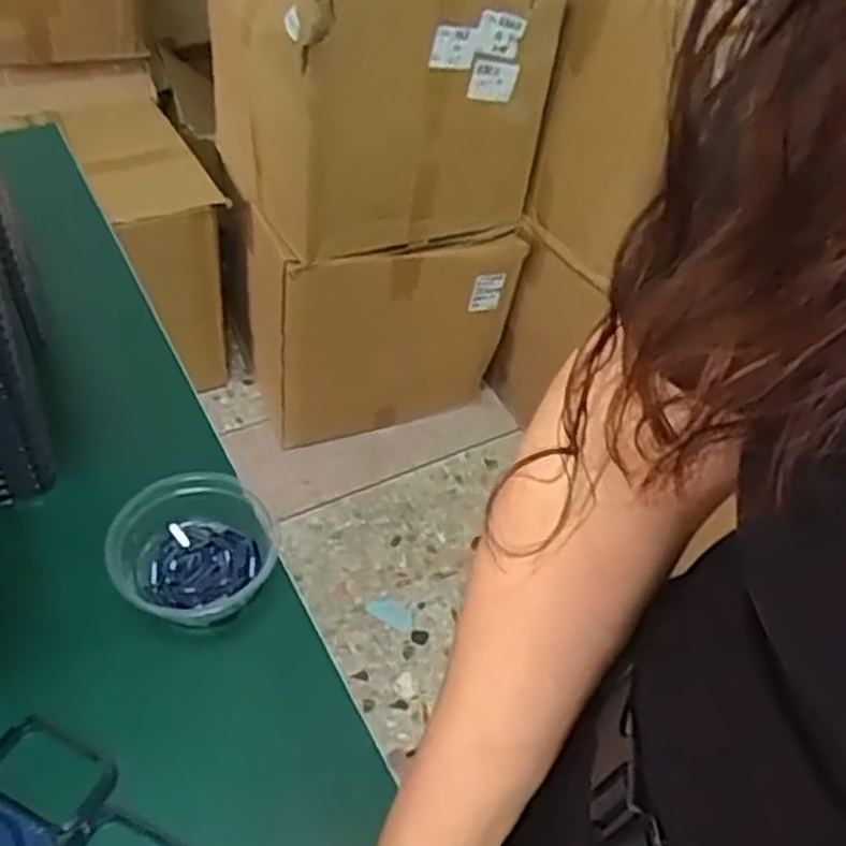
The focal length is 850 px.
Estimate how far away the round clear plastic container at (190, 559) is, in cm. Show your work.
Endpoints: (103, 553), (278, 551)
Real span: about 11.9 cm
Apparent span = sqrt((278 - 103)^2 + (553 - 551)^2) = 175 px
Depth = focal length * real span / apparent span = 850 * 11.9 / 175 = 57.8 cm
